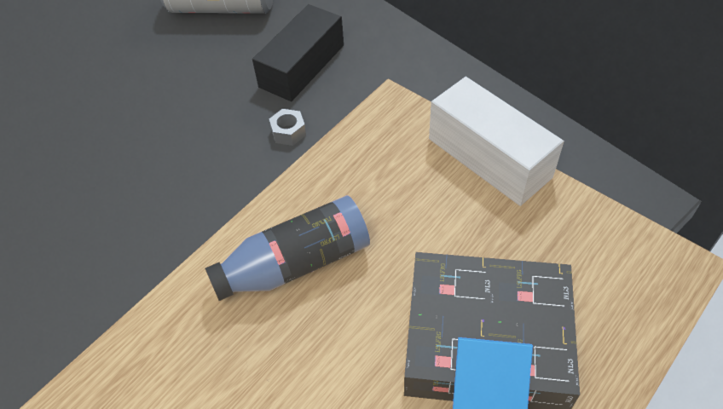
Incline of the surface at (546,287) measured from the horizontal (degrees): 0
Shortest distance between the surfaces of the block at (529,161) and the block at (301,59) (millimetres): 151
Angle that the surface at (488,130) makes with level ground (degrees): 0
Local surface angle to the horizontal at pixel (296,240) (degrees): 20
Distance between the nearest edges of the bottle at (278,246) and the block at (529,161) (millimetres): 122
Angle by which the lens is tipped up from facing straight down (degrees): 36
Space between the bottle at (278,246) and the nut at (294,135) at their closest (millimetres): 105
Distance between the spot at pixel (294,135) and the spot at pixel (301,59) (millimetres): 85
